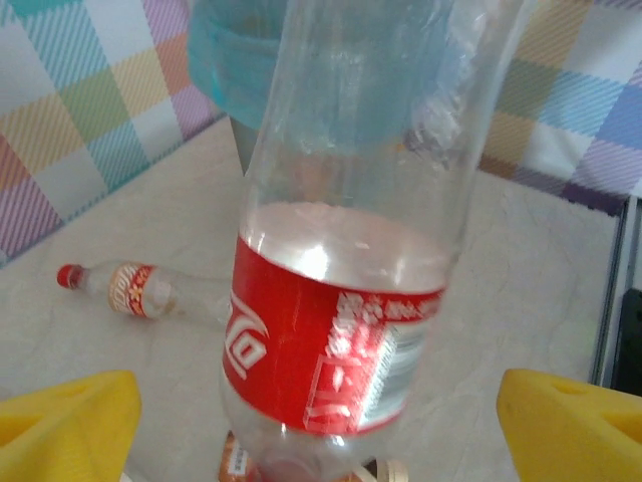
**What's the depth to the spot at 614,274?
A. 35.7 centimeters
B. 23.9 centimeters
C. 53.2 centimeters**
C

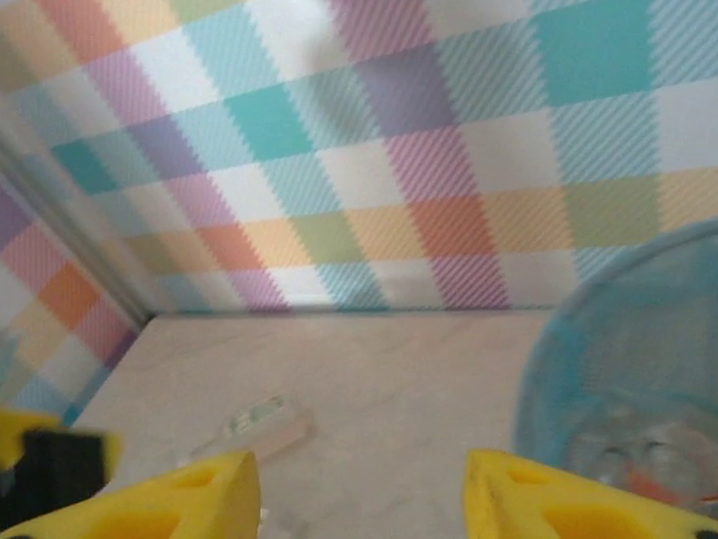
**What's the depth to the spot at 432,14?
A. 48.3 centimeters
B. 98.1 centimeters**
A

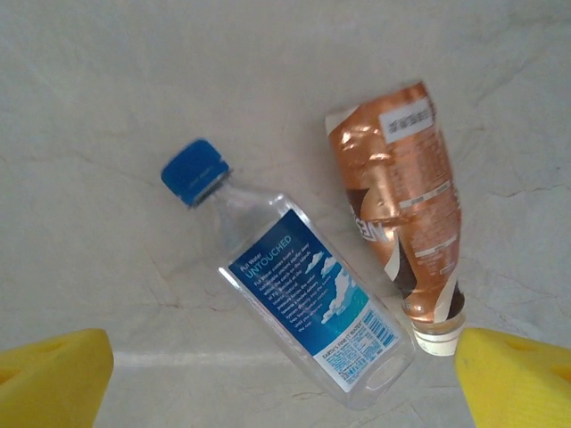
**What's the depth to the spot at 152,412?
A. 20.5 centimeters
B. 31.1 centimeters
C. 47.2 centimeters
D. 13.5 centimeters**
A

